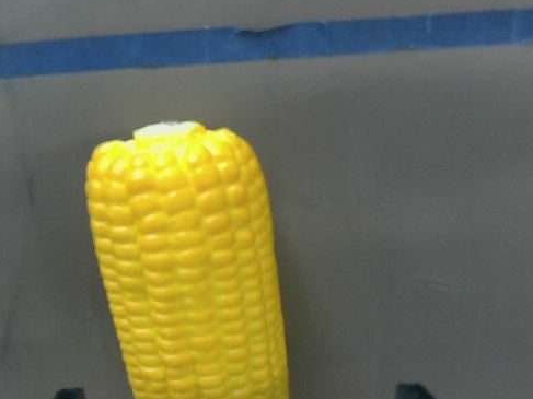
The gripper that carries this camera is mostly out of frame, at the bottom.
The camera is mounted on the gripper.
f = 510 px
range to the corn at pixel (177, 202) from gripper tips (mm): 75
